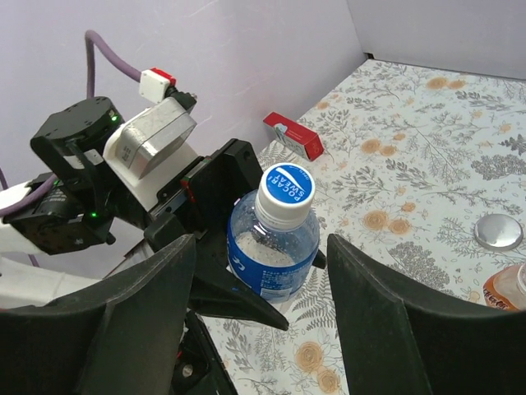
Query: open gripper how much for the blue-labelled bottle?
A) 11 cm B) 6 cm
Result: B
Query: More than 4 cm wide: is that true of the white cap at (288, 187)?
A) Yes B) No
Result: B
